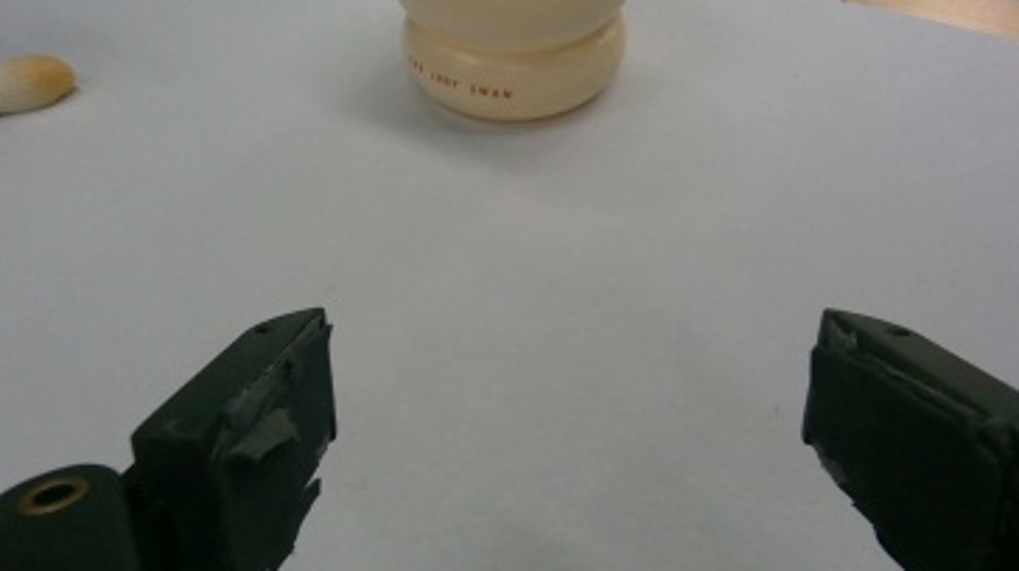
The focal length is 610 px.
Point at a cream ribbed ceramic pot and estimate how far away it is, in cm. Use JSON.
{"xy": [513, 43], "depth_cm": 23.5}
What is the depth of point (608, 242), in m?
0.227
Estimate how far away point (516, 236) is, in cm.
23.0
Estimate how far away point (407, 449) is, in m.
0.180
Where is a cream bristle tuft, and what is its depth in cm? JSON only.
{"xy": [23, 85], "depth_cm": 27.8}
